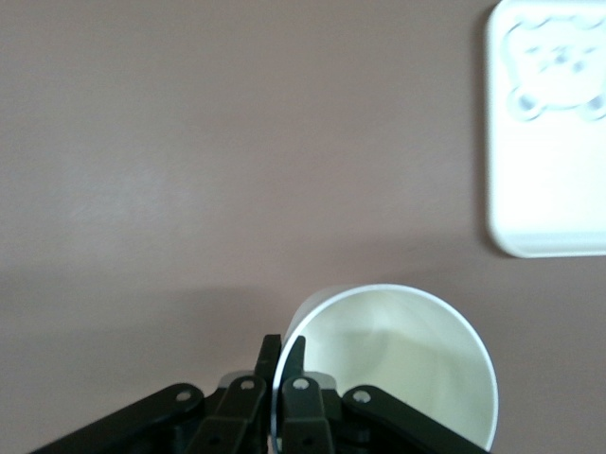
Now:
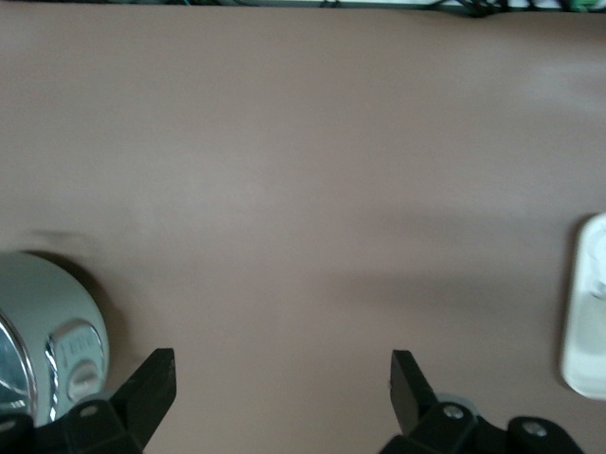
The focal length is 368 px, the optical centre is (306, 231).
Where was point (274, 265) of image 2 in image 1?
[45, 119]
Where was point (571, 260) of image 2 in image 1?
[483, 71]
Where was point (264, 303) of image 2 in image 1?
[36, 181]
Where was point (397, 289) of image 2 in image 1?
[241, 137]
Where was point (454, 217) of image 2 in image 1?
[311, 21]
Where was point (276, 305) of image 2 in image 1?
[55, 182]
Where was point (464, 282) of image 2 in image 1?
[339, 116]
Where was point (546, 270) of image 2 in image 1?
[452, 89]
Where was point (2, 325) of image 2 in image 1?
out of view
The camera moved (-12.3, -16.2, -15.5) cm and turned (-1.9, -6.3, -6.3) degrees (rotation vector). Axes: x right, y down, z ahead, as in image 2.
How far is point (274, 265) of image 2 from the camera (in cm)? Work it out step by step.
In image 1: (45, 119)
Lens distortion: small
With the camera's turn undone = (45, 119) rotated by (1.9, 6.3, 6.3) degrees = (112, 89)
Disparity in y = 89 - 265 = -176 px
Pixels from centre = 89 - 231 = -142 px
Depth = (focal length × move down - pixels from centre × move ahead) / disparity = (368 × (-16.2) - (-142) × (-15.5)) / (-176) = (-5961.6 - 2201) / (-176) = -8162.6 / (-176) = 46.4 cm
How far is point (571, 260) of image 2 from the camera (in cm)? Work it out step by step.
In image 1: (483, 71)
Lens distortion: small
With the camera's turn undone = (483, 71) rotated by (1.9, 6.3, 6.3) degrees = (558, 70)
Disparity in y = 70 - 260 = -190 px
Pixels from centre = 70 - 231 = -161 px
Depth = (focal length × move down - pixels from centre × move ahead) / disparity = (368 × (-16.2) - (-161) × (-15.5)) / (-190) = (-5961.6 - 2495.5) / (-190) = -8457.1 / (-190) = 44.5 cm
